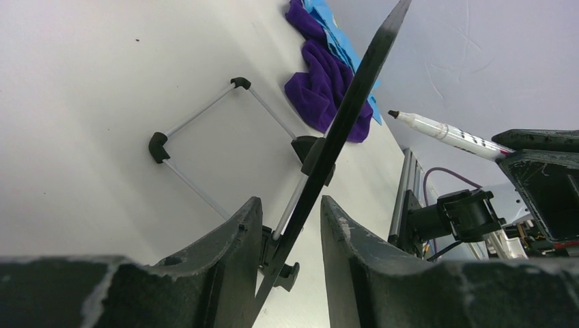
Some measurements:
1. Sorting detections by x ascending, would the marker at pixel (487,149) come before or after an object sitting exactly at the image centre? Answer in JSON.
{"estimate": "after"}
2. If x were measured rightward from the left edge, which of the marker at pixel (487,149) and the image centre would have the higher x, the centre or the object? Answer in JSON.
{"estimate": "the object"}
